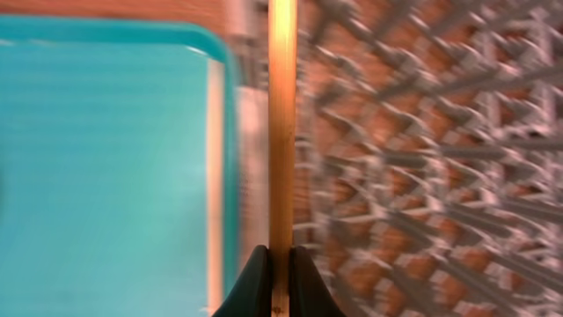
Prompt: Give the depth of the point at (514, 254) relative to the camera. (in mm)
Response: Maybe 263 mm.

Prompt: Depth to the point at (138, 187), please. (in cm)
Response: 25.4 cm, roughly.

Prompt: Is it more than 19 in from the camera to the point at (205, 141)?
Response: No

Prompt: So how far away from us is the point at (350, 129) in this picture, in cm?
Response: Roughly 25.6 cm from the viewpoint.

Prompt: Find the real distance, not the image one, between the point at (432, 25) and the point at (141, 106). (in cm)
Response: Looks like 27.0 cm.

